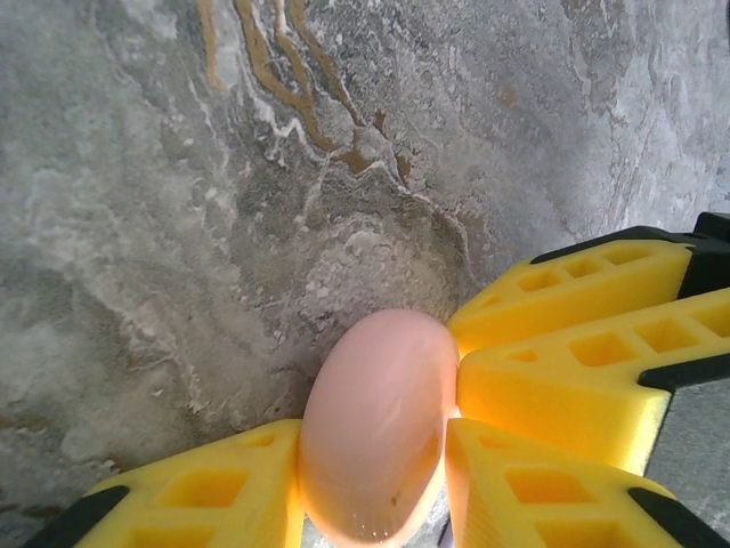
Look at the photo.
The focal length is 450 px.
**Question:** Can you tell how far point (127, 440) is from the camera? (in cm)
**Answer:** 7.4

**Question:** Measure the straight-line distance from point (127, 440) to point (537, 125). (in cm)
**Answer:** 15.4

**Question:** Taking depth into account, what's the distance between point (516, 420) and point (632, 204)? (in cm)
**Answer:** 23.3

